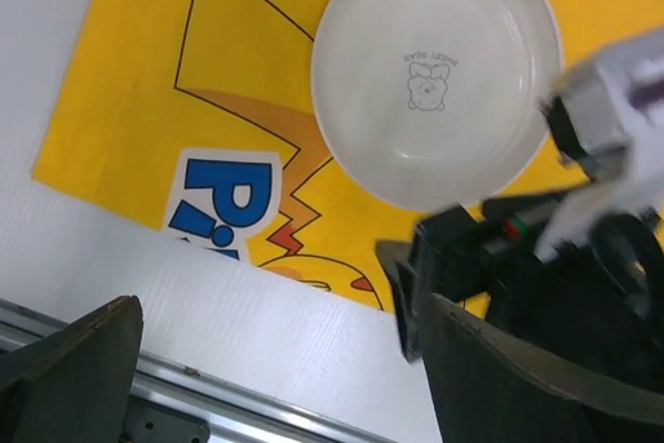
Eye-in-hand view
In gripper-forward terms, how far away is the plate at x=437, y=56 from the tips, in meters? Answer: 0.279 m ahead.
Lateral shift needed to align the end effector with the plate, in meters? Answer: 0.121 m right to line up with the plate.
left shift needed to align gripper with the yellow cloth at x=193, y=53? Yes or no? Answer: yes
